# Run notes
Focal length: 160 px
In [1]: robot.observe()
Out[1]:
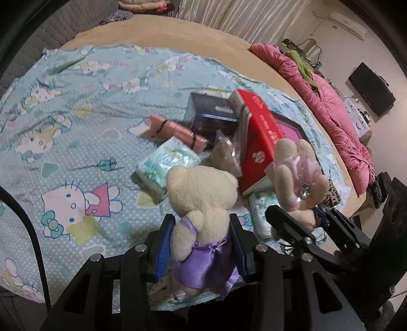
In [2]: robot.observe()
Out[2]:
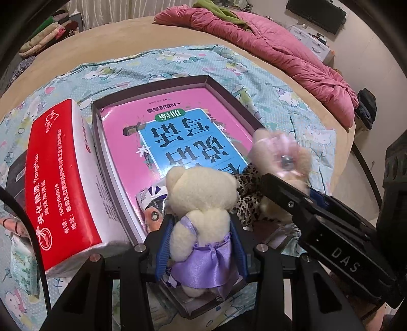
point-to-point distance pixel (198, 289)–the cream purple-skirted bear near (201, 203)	6.2 centimeters
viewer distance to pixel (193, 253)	9.4 centimeters
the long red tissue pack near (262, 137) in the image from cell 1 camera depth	20.7 centimeters
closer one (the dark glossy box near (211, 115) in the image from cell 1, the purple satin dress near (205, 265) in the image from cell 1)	The purple satin dress
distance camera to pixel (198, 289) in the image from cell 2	8.9 centimeters
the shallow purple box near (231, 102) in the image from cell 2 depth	25.4 centimeters
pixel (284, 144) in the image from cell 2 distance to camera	13.5 centimeters
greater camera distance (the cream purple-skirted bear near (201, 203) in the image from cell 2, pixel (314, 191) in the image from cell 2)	Pixel (314, 191) in the image from cell 2
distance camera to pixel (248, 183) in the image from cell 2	14.7 centimeters
